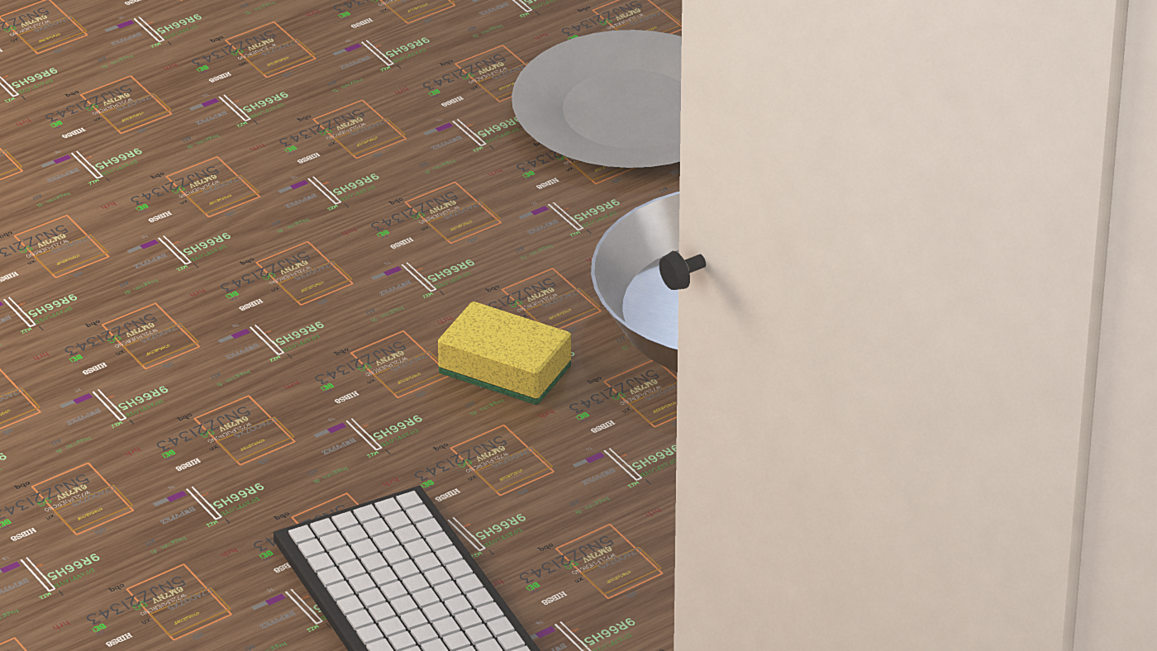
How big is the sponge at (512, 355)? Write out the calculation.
True size ≈ 10.7 cm
Opposite edges: (444, 333), (565, 372)
Size in pixels = √((565 - 444)² + (372 - 333)²) = 127 px
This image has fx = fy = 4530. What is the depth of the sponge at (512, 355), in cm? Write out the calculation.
Depth = focal length · true size / size in pixels = 4530 · 10.7 / 127 = 381.7 cm
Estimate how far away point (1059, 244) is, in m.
2.729
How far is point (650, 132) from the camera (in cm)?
408.8
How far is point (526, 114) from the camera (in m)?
4.093
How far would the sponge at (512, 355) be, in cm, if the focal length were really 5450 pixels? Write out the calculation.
Depth = focal length · true size / size in pixels = 5450 · 10.7 / 127 = 459.2 cm
